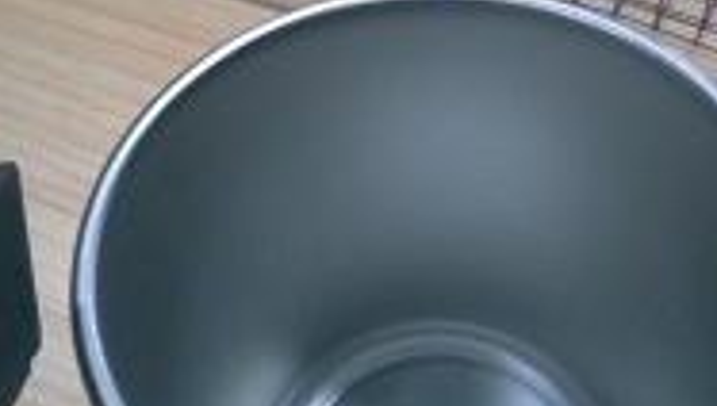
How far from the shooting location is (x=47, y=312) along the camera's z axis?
0.719 feet

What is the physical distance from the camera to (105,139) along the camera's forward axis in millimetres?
255

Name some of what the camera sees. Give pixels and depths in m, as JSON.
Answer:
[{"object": "cup", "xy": [439, 315], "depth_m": 0.147}]

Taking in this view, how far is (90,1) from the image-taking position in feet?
0.973

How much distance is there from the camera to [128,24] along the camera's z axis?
0.287 metres
